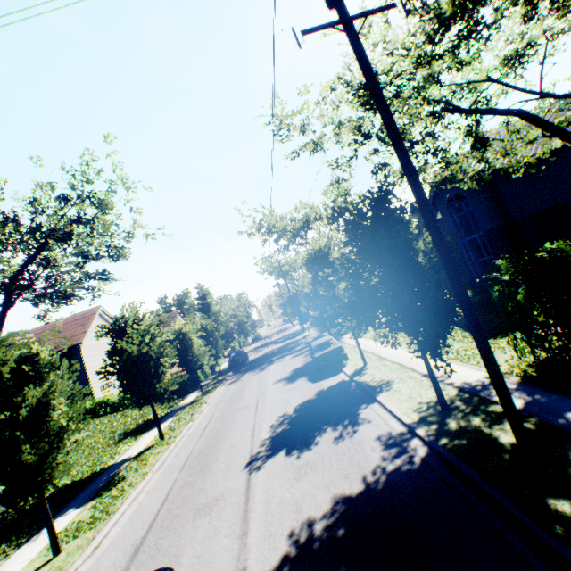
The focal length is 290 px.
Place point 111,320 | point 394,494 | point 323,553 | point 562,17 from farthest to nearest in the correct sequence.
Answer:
point 111,320 > point 562,17 > point 394,494 > point 323,553

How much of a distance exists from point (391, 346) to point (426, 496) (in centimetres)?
357

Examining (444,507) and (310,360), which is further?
(310,360)

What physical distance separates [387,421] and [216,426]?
8.89m

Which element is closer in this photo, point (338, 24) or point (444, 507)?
point (444, 507)

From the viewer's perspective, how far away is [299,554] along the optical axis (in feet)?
16.4

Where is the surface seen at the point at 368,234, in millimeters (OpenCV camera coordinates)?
(2065, -1270, 7066)

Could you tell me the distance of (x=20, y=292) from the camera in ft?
44.8

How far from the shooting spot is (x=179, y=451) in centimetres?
1235

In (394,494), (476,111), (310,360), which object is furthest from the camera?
(310,360)

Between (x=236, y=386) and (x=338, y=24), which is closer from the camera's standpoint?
(x=338, y=24)

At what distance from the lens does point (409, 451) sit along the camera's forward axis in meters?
6.69

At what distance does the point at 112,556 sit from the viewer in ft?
22.3

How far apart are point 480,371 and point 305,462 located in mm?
6259

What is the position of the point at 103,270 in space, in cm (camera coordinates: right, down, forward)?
(-1069, -87, 1681)

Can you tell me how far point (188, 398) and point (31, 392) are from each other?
17695 millimetres

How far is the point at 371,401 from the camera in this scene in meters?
10.2

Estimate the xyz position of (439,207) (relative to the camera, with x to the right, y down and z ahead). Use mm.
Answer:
(11986, -6080, 22234)

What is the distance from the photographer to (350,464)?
7031 mm

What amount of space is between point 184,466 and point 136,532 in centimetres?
309

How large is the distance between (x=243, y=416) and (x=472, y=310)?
1186 cm

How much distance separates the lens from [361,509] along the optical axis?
5.48 metres

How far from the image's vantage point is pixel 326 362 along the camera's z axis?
1600 centimetres
